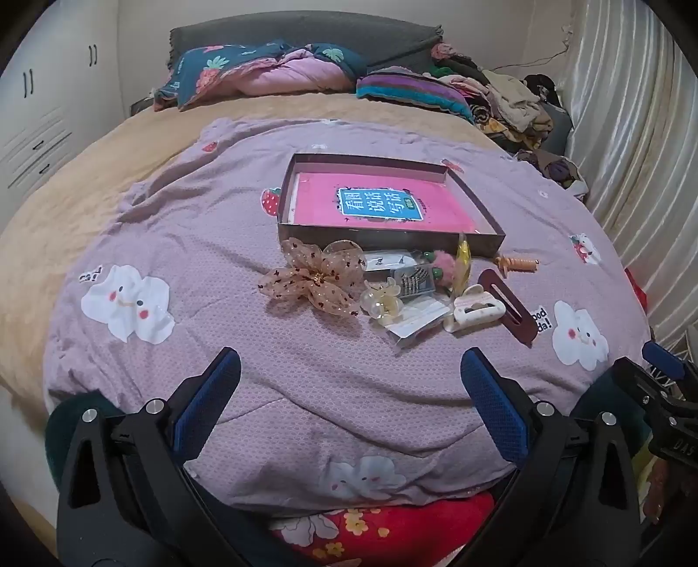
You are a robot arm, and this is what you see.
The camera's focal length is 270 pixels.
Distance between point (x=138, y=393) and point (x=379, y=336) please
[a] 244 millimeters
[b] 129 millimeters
a
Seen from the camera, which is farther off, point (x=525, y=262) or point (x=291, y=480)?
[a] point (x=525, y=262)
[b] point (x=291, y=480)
a
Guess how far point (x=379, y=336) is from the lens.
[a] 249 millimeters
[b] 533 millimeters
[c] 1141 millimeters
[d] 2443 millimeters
a
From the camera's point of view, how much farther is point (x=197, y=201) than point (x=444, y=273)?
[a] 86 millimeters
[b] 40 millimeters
a
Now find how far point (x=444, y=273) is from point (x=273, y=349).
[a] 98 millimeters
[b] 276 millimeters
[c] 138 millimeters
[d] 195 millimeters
d
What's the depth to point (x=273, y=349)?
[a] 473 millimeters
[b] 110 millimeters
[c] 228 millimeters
c
